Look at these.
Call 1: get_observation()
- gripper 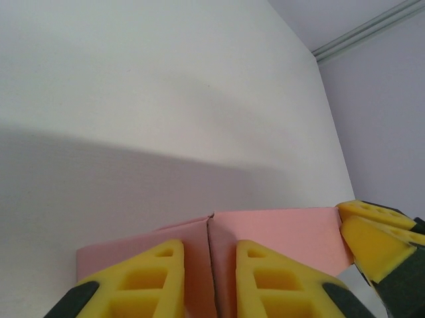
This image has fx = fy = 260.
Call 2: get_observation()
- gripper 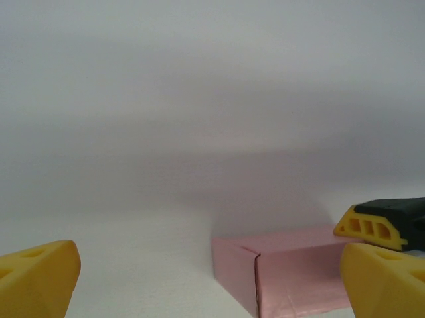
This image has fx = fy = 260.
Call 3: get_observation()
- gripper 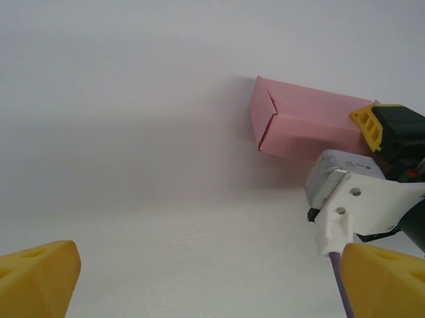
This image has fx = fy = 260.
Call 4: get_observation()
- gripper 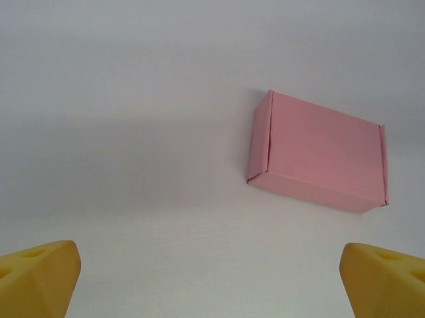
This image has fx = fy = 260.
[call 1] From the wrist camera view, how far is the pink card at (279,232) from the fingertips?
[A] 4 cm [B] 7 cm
[A]

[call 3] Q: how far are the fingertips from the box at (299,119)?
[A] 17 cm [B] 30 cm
[A]

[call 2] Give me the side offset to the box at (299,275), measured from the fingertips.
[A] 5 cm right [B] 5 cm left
[A]

